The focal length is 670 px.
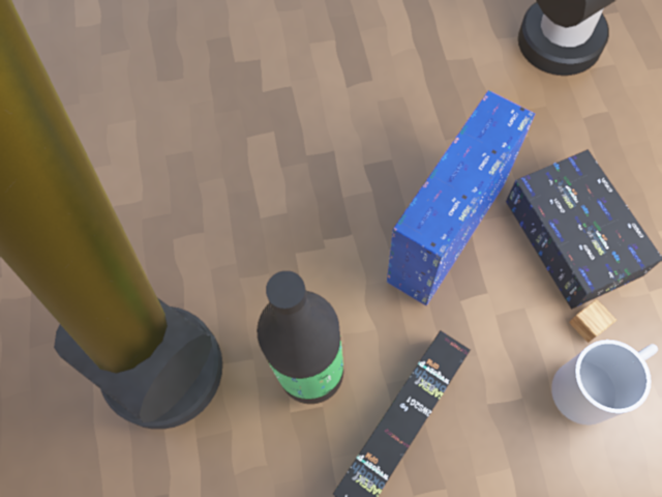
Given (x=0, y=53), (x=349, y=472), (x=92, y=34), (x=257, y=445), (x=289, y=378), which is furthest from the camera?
(x=92, y=34)

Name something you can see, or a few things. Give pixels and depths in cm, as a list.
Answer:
- box (581,229): 77.3 cm
- cube (592,321): 76.0 cm
- mug (603,381): 76.2 cm

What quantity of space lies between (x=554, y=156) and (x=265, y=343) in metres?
0.495

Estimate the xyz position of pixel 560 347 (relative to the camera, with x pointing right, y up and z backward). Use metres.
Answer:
(0.268, -0.115, -0.783)

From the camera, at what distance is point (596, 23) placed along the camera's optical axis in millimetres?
881

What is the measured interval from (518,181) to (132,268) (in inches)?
18.83

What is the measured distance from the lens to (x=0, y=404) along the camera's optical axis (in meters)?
0.782

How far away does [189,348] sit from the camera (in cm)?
65.3

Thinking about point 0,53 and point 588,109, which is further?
point 588,109

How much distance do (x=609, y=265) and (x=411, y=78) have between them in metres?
0.371

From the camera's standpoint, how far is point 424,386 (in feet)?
2.376

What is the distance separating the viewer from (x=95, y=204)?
1.410 feet

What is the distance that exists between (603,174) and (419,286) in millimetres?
262

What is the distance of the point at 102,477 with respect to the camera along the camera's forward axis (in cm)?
74.7

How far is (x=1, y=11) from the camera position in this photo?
29.6cm

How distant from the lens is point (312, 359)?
1.934 ft

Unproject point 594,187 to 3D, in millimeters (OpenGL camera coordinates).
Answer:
(311, 71, -792)

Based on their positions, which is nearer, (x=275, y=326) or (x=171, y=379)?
(x=275, y=326)
